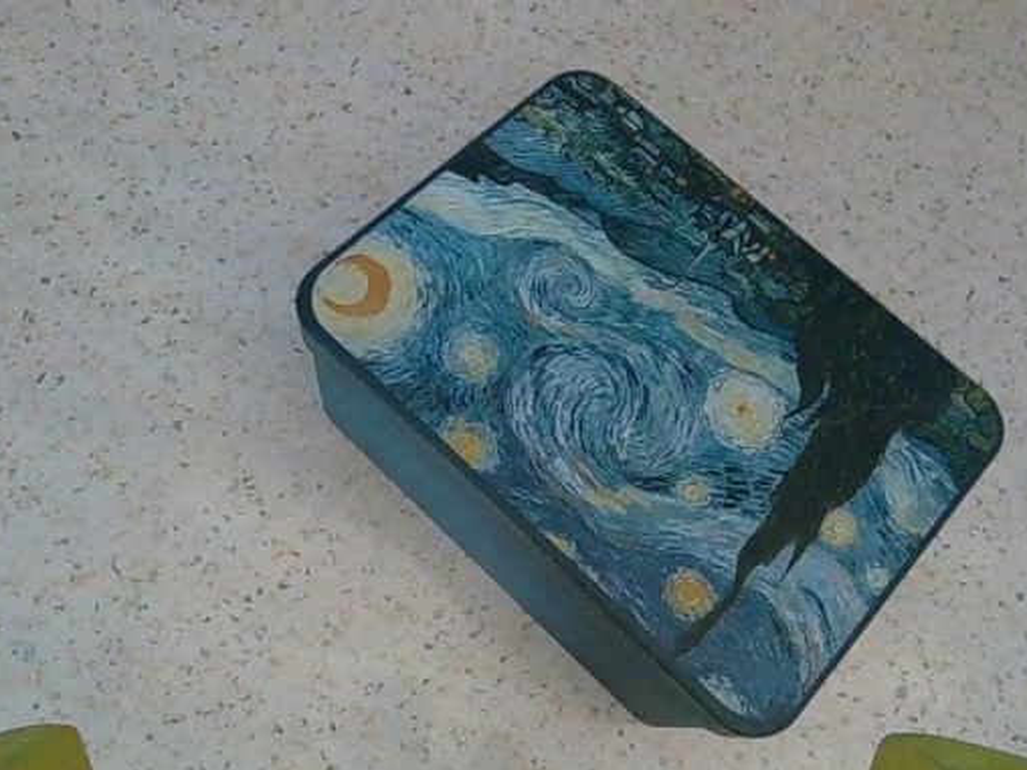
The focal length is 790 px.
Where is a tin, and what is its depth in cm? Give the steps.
Position in the image: (645, 403)
Endpoints: (392, 206), (878, 608)
Size in the image = sqrt((878 - 392)^2 + (608 - 206)^2) = 631 px
Actual size ≈ 17.2 cm
Depth = focal length * actual size / size in the image = 790 * 17.2 / 631 = 21.5 cm
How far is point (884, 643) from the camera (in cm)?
27.9
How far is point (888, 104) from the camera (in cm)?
35.3
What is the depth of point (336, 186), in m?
0.313
